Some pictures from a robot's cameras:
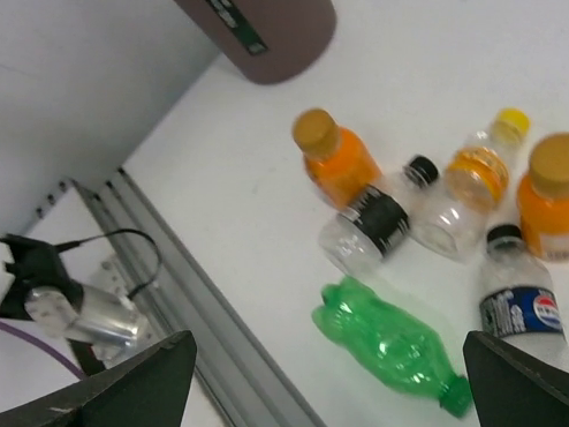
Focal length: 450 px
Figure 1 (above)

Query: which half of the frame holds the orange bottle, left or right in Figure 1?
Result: Right
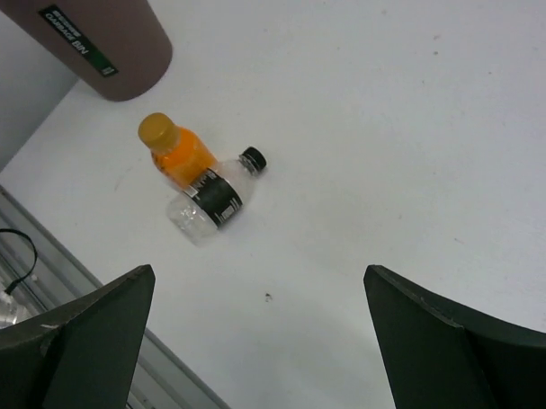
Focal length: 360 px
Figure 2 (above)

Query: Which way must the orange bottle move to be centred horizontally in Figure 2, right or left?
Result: Right
